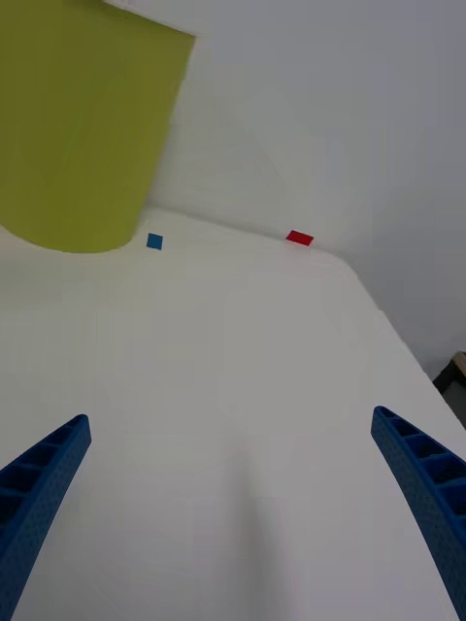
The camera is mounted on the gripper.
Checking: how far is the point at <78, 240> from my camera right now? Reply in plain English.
15.9 inches, roughly.
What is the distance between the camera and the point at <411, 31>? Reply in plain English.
I'd say 18.1 inches.
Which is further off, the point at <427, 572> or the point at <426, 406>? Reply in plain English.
The farther one is the point at <426, 406>.
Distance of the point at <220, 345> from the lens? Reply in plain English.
Close to 14.6 inches.
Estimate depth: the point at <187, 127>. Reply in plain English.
Somewhere near 19.8 inches.
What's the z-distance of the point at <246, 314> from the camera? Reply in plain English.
About 16.8 inches from the camera.
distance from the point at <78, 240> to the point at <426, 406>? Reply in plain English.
Approximately 16.2 inches.
